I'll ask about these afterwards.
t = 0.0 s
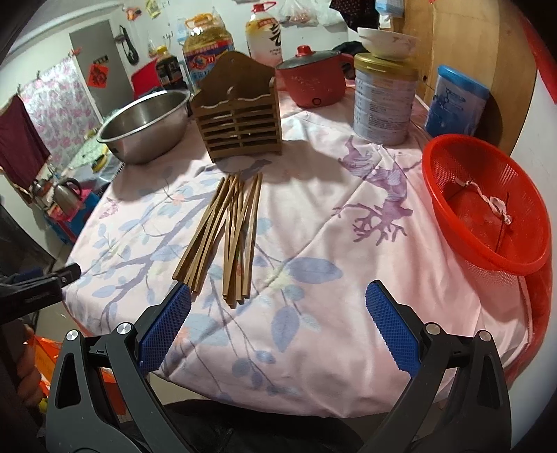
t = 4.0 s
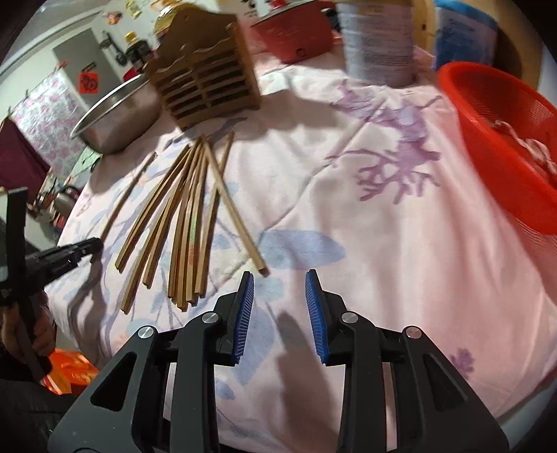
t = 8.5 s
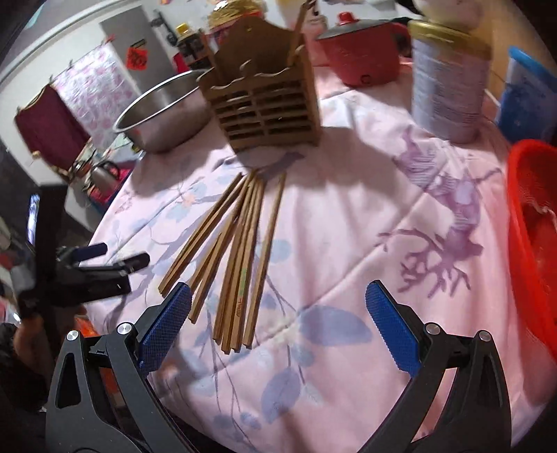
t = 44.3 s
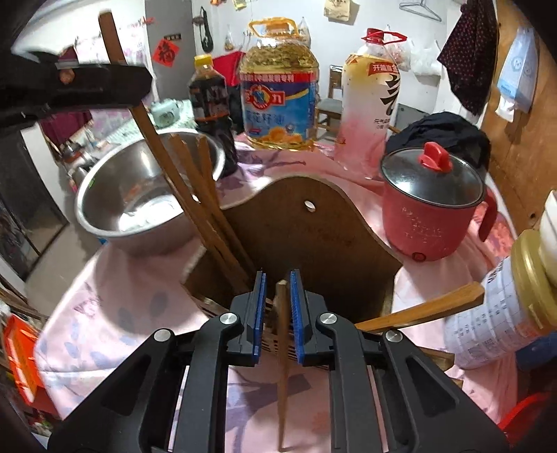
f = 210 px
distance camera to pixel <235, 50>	80.1 in
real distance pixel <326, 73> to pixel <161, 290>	96.8 in
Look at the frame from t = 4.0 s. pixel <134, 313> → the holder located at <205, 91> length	11.6 in
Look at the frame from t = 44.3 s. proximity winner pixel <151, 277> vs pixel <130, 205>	Pixel <151, 277>
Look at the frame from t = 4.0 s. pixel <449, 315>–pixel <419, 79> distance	13.9 in
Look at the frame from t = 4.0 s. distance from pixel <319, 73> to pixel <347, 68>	2.1 in
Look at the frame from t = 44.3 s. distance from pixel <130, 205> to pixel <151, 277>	7.4 in
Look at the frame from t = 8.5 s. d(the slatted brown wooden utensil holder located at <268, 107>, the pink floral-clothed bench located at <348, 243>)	7.7 in
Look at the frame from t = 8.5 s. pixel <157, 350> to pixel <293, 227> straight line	7.0 in
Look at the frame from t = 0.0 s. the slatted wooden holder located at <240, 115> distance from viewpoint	12.8 in
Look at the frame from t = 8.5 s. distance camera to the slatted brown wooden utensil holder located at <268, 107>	9.9 in
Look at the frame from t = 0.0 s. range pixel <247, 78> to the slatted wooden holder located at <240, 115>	3.0 in
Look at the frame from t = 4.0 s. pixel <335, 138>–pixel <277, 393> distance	9.2 in
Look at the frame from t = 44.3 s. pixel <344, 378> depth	1.9 in
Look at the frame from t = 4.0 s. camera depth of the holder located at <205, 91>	10.1 in
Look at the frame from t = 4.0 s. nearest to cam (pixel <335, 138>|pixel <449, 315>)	Pixel <449, 315>
